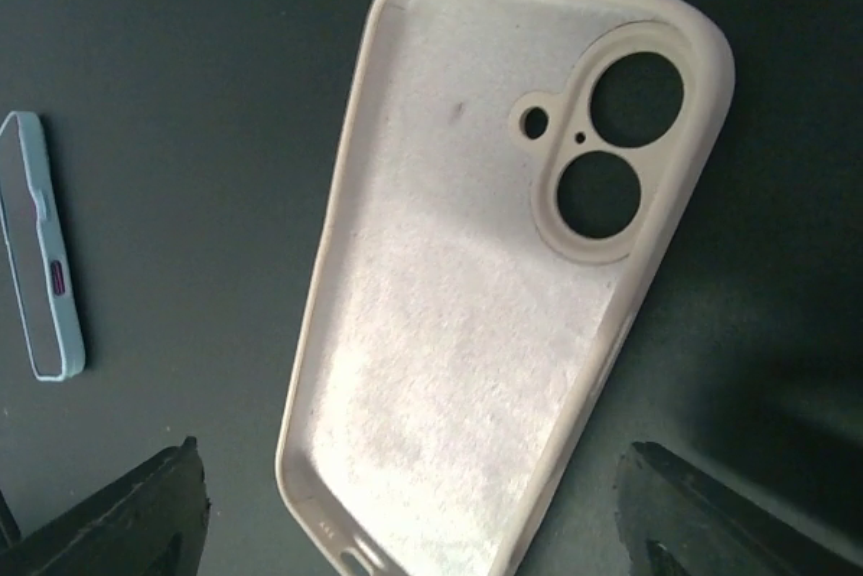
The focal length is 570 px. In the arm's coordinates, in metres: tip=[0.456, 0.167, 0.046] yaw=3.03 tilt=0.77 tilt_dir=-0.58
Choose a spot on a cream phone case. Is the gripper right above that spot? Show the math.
Cream phone case: at (488, 321)
Spot straight below the gripper: (516, 415)
Gap right in the image ≈ -0.007 m
Gap up in the image ≈ 0.020 m
Image right, in the arm's axes = (cos(yaw), sin(yaw)) = (cos(3.03), sin(3.03)) = (-0.994, 0.111)
Image up, in the arm's axes = (-sin(yaw), cos(yaw)) = (-0.111, -0.994)
Move = gap right * image right + gap up * image up = -0.007 * (-0.994, 0.111) + 0.020 * (-0.111, -0.994) = (0.005, -0.021) m
New position = tip + move = (0.456, 0.167) + (0.005, -0.021) = (0.461, 0.146) m
Distance to move = sqrt(0.005^2 + (-0.021)^2) = 0.022 m
Lined up (within 0.02 m)? 0.022 >= 0.02, so no
